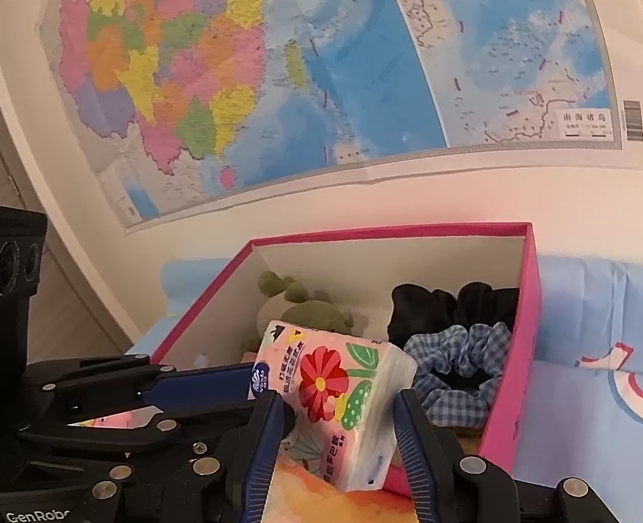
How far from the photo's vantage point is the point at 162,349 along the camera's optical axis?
0.291m

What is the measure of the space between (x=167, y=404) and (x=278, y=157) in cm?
28.4

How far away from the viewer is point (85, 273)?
4.132ft

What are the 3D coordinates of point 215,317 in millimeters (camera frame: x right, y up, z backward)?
(-105, -53, -334)

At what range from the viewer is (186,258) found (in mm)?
636

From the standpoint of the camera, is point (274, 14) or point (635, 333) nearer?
point (635, 333)

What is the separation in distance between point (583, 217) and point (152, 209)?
64.6 centimetres

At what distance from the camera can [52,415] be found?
9.0 cm

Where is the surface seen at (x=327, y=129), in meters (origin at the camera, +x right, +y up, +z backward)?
(0.005, 0.118, -0.300)

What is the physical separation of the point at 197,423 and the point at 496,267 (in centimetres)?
22.0

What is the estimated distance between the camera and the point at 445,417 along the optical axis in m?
0.174

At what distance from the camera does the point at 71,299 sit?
1.206 meters

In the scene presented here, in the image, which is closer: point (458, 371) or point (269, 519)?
point (269, 519)

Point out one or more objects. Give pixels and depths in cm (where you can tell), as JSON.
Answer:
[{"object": "pink box", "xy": [521, 364], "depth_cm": 15.8}, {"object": "black scrunchie", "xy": [452, 307], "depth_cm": 25.4}, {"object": "blue checked scrunchie", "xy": [452, 364], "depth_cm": 20.6}, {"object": "map", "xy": [309, 49], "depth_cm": 25.8}, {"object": "green frog plush", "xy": [303, 301]}, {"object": "pink flowered tissue pack", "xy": [338, 404], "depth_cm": 10.3}]

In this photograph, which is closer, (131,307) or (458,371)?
(458,371)

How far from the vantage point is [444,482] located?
62 millimetres

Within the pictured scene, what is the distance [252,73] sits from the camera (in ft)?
0.997

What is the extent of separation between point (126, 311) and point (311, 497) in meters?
1.476
